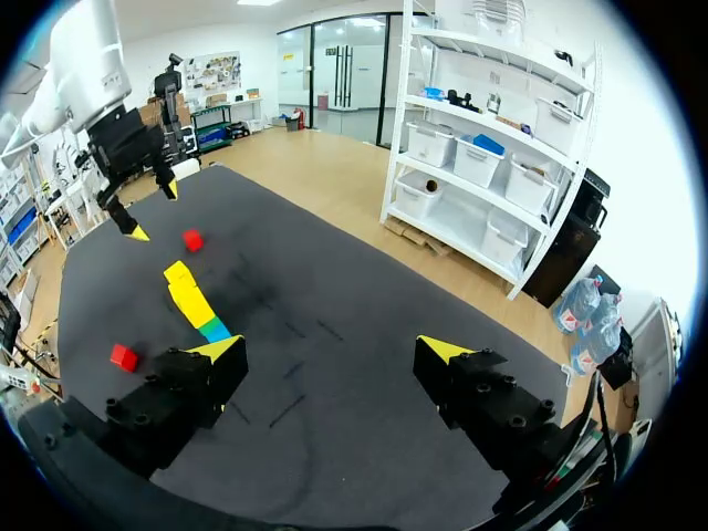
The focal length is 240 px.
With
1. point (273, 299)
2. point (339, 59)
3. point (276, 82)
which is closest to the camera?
point (273, 299)

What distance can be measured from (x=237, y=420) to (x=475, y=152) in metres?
1.373

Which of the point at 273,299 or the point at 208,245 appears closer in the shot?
the point at 273,299

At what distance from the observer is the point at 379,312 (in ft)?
1.081

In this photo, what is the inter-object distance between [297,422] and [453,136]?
138.7 centimetres

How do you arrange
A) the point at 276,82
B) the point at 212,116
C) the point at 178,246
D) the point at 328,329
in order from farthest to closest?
the point at 276,82, the point at 212,116, the point at 178,246, the point at 328,329

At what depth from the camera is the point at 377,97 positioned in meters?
2.585

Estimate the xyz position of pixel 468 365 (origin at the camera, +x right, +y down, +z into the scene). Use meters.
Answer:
(0.047, 0.039, 0.069)

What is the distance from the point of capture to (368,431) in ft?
0.679

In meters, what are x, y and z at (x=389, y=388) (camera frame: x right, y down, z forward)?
(0.061, 0.158, 0.247)

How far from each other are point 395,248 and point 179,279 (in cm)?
136.8

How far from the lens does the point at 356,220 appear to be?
5.556 feet

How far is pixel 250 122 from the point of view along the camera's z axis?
313.8cm

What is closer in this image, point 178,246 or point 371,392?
point 371,392

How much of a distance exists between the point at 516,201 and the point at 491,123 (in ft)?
1.441

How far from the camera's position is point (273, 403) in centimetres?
22.7

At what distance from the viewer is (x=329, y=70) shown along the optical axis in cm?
265.6

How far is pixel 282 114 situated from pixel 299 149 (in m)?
1.416

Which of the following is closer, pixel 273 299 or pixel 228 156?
pixel 273 299

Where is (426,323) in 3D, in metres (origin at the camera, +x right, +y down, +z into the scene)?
(0.126, 0.096, 0.316)

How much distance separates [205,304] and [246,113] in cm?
395.8

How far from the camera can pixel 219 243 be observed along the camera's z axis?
1.394 feet

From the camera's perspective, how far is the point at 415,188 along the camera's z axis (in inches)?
54.50
